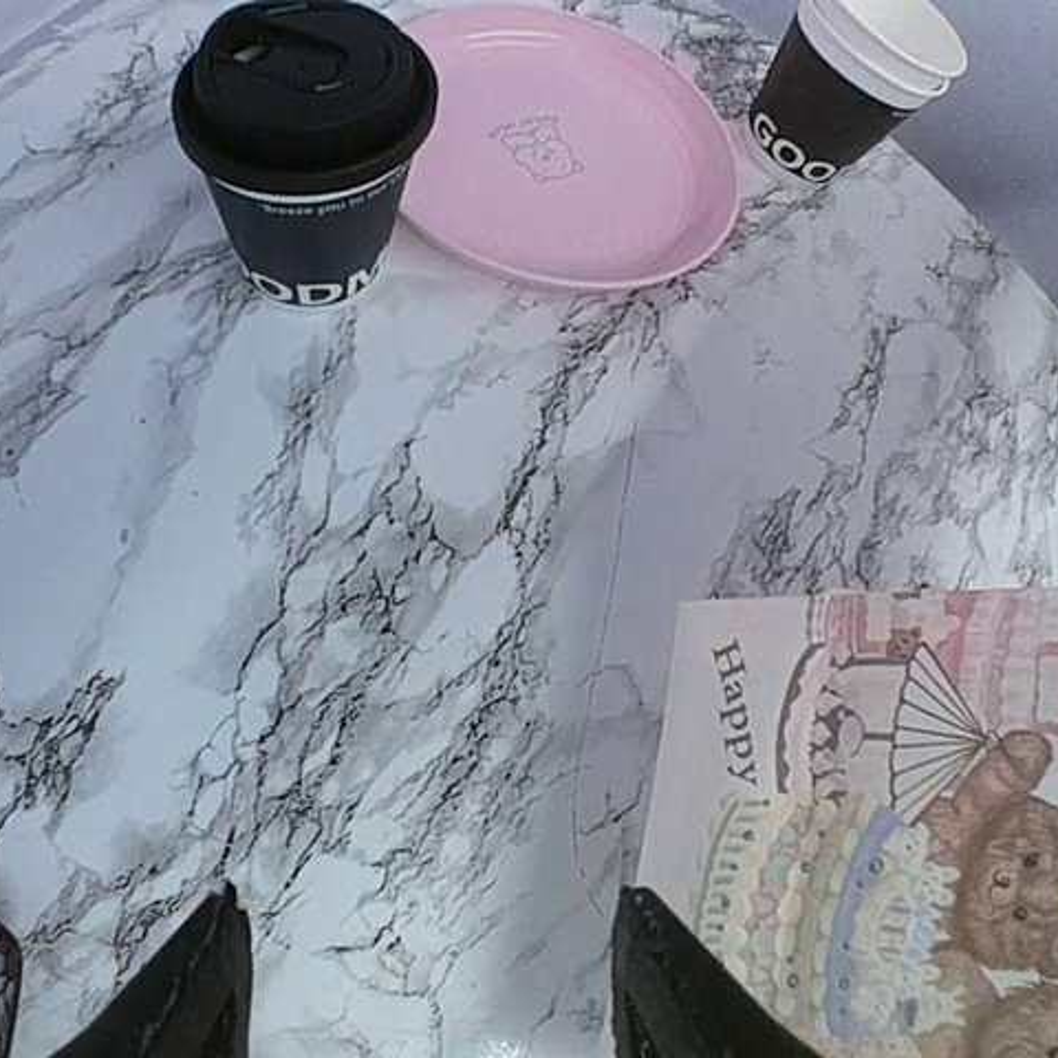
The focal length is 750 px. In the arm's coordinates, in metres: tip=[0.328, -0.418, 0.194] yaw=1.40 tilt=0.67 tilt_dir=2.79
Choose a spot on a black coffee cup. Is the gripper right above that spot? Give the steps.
Black coffee cup: at (305, 100)
Going straight down, the gripper lands at: (366, 794)
Error right in the picture ≈ -0.026 m
Error up in the picture ≈ 0.210 m
Picture right, in the arm's axes = (cos(yaw), sin(yaw)) = (cos(1.40), sin(1.40)) = (0.170, 0.985)
Picture up, in the arm's axes = (-sin(yaw), cos(yaw)) = (-0.985, 0.170)
Move = error right × picture right + error up × picture up = -0.026 × (0.170, 0.985) + 0.210 × (-0.985, 0.170) = (-0.211, 0.010) m
Target = tip + move = (0.328, -0.418) + (-0.211, 0.010) = (0.117, -0.408) m
Length of the move = √((-0.211)² + 0.010²) = 0.211 m
Lined up (within 0.02 m)? 0.211 ≥ 0.02, so no
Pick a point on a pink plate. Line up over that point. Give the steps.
Pink plate: at (574, 166)
Going straight down, the gripper lands at: (366, 794)
Error right in the picture ≈ 0.104 m
Error up in the picture ≈ 0.294 m
Picture right, in the arm's axes = (cos(yaw), sin(yaw)) = (cos(1.40), sin(1.40)) = (0.170, 0.985)
Picture up, in the arm's axes = (-sin(yaw), cos(yaw)) = (-0.985, 0.170)
Move = error right × picture right + error up × picture up = 0.104 × (0.170, 0.985) + 0.294 × (-0.985, 0.170) = (-0.272, 0.152) m
Target = tip + move = (0.328, -0.418) + (-0.272, 0.152) = (0.056, -0.266) m
Length of the move = √((-0.272)² + 0.152²) = 0.312 m
Lined up before the move (within 0.02 m)? 0.312 ≥ 0.02, so no
